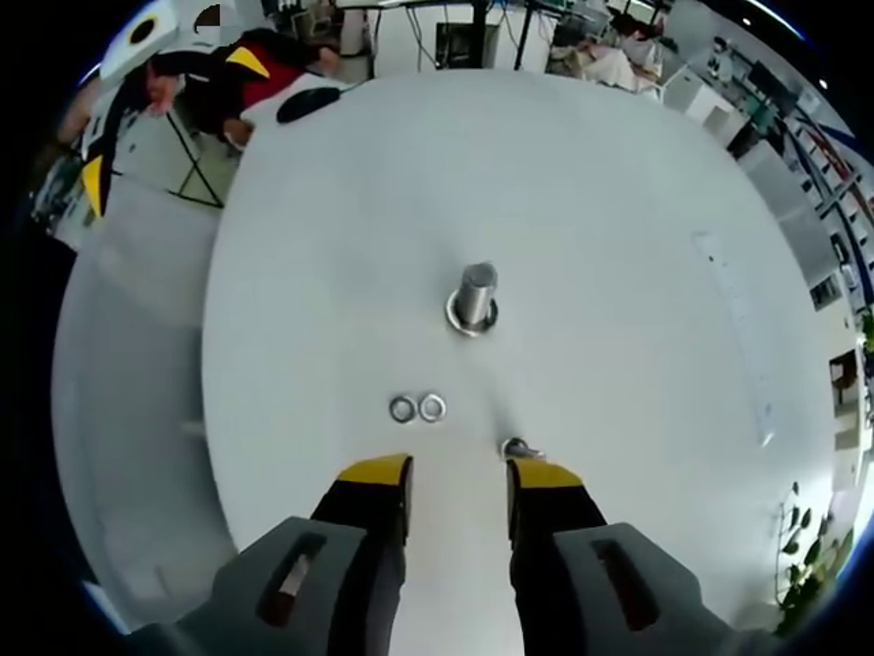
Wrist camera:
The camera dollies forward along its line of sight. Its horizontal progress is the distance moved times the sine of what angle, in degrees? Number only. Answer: 19
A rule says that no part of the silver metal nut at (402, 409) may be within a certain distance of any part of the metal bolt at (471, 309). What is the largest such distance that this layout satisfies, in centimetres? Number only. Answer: 5.6
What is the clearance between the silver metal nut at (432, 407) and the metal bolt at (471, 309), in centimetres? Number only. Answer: 4.4
